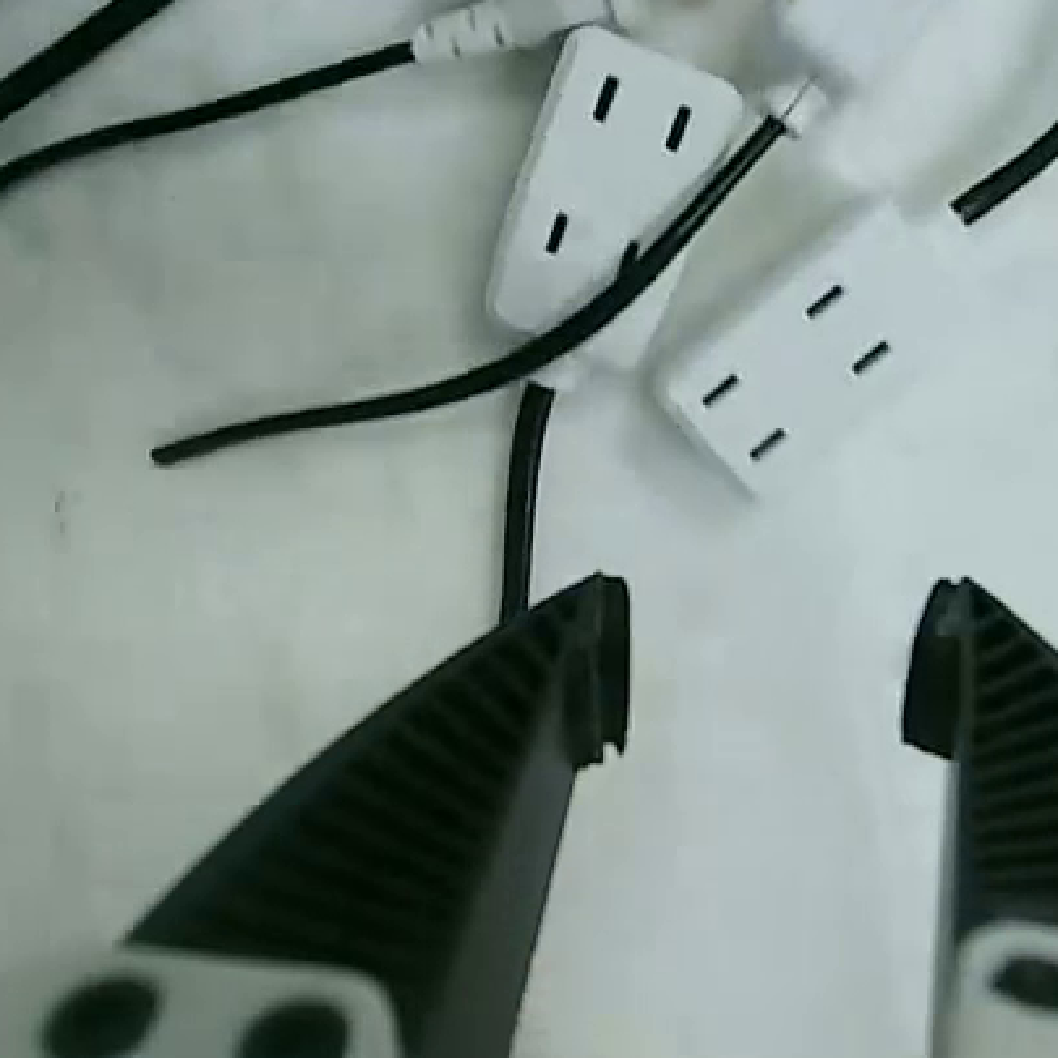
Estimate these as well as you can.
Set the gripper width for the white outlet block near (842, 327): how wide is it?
approx. 1.2 in

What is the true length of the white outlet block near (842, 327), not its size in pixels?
approx. 2.3 in

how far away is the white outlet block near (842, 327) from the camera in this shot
approx. 8.0 in

